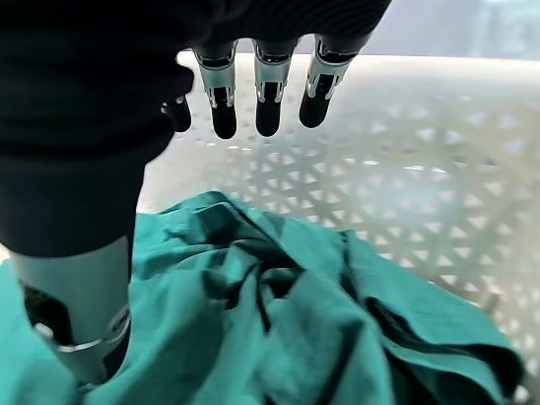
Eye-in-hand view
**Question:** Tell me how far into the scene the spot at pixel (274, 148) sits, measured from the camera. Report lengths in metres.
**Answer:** That's 0.223 metres.

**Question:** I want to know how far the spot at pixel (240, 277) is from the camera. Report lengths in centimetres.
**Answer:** I'd estimate 16.6 centimetres.

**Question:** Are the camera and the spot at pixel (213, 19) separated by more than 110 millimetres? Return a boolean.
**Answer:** false

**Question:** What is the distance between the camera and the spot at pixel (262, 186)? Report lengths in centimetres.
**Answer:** 23.8 centimetres or so.

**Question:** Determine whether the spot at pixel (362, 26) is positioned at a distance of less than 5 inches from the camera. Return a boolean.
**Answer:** true

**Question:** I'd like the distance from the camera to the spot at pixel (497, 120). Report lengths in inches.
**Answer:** 6.1 inches, roughly.

